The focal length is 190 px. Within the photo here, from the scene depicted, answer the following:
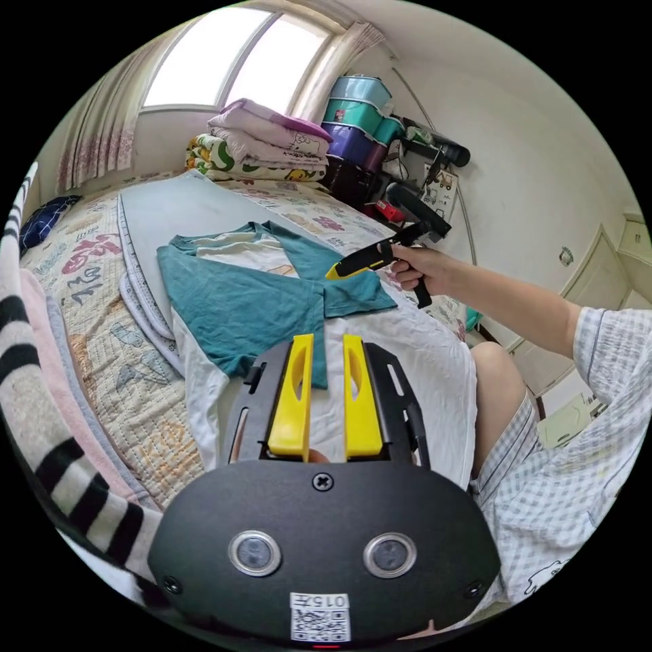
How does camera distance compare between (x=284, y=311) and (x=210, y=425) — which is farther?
(x=284, y=311)

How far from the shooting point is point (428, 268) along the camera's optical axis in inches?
10.40

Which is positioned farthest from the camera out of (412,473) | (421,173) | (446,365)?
(421,173)

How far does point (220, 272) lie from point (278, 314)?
0.497 feet

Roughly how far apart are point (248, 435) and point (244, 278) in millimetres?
343

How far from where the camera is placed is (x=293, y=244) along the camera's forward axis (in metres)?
0.507

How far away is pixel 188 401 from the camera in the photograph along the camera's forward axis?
19.5 cm

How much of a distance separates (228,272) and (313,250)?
0.890 feet

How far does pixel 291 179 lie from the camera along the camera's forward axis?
1243 mm

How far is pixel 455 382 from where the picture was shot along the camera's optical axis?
0.391 m

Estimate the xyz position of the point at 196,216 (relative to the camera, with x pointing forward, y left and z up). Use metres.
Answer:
(0.472, 0.434, 0.382)

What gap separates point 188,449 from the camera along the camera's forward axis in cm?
16.7

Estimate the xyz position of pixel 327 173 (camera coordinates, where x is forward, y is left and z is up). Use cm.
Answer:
(160.2, 0.6, 167.1)

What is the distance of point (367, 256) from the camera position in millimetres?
278

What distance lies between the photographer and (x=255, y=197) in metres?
0.814

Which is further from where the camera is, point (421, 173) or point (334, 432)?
point (421, 173)

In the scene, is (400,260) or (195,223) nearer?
(400,260)

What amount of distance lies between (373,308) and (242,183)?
128.8 centimetres

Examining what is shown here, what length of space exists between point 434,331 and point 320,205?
1041 millimetres

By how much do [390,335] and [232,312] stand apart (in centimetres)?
32.0

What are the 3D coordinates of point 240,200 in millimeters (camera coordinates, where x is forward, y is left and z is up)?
(680, 389, 590)

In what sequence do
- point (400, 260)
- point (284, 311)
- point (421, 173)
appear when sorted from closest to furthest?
point (400, 260)
point (284, 311)
point (421, 173)

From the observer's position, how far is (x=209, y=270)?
1.052 ft
